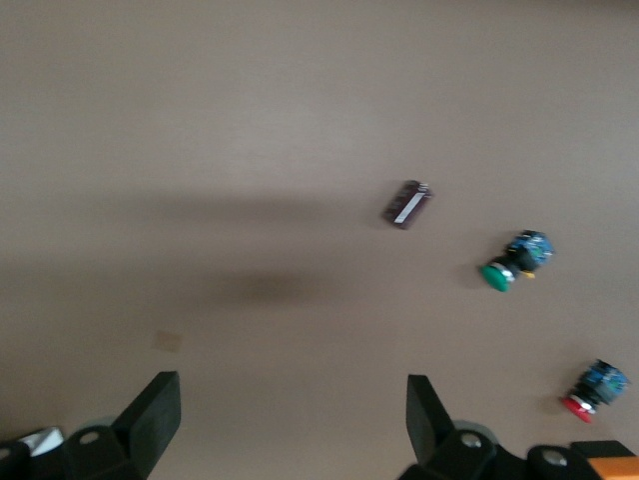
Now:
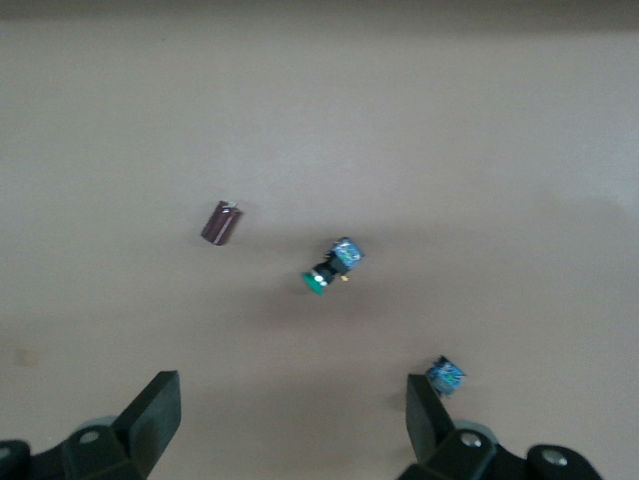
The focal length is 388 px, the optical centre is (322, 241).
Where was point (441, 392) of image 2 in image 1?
[601, 398]
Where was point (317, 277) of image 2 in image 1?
[504, 272]
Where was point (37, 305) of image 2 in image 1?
[185, 282]
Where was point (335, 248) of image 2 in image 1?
[526, 243]
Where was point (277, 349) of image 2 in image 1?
[440, 345]
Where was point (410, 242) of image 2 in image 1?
[592, 241]
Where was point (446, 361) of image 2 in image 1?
[610, 367]
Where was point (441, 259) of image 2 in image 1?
[618, 261]
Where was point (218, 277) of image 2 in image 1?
[392, 264]
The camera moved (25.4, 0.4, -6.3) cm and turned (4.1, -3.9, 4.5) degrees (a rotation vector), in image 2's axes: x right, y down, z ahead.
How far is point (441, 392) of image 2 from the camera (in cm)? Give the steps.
In image 1: (601, 398)
Lens distortion: small
With the camera's turn undone = (601, 398) rotated by (-4.1, 3.9, -4.5) degrees = (667, 415)
Disparity in x = 667 - 441 = 226 px
Pixels from centre = 667 - 322 = 345 px
Depth = (focal length · move right - pixels from centre · move ahead) / disparity = (388 · 25.4 - 345 · (-6.3)) / 226 = (9855.2 - (-2173.5)) / 226 = 12028.7 / 226 = 53.2 cm
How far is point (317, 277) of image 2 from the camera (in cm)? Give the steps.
In image 1: (504, 272)
Lens distortion: small
With the camera's turn undone = (504, 272) rotated by (-4.1, 3.9, -4.5) degrees = (542, 286)
Disparity in x = 542 - 317 = 225 px
Pixels from centre = 542 - 322 = 220 px
Depth = (focal length · move right - pixels from centre · move ahead) / disparity = (388 · 25.4 - 220 · (-6.3)) / 225 = (9855.2 - (-1386)) / 225 = 11241.2 / 225 = 50.0 cm
